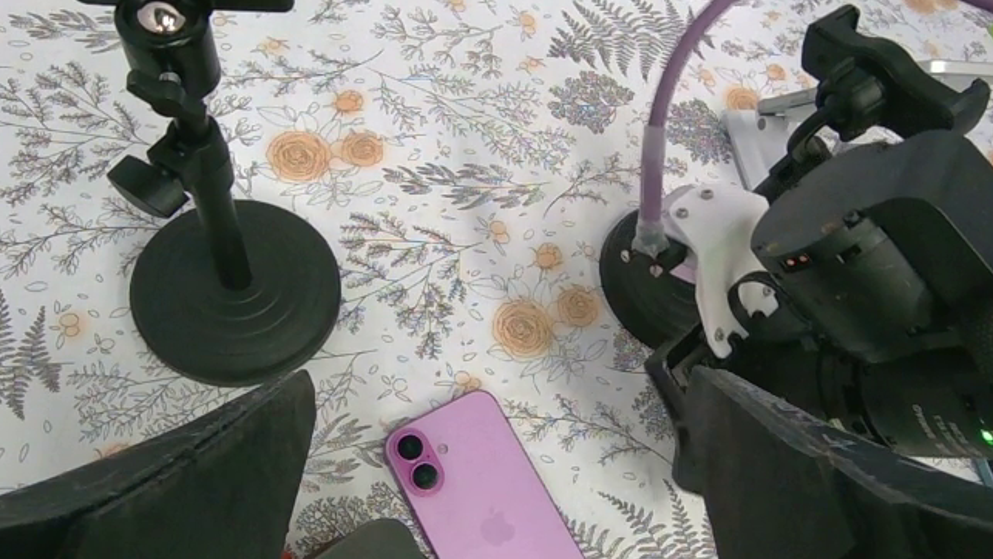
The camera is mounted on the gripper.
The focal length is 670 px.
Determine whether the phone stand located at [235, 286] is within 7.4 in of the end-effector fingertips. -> no
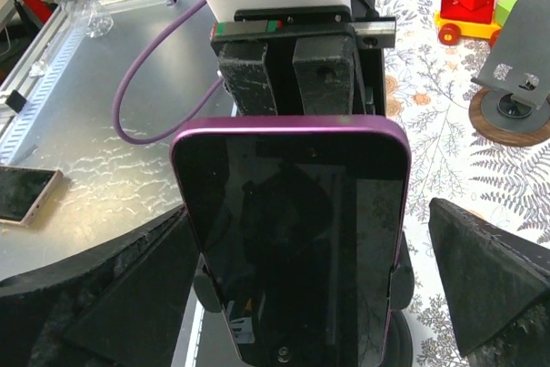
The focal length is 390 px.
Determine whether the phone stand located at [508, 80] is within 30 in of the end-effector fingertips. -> yes
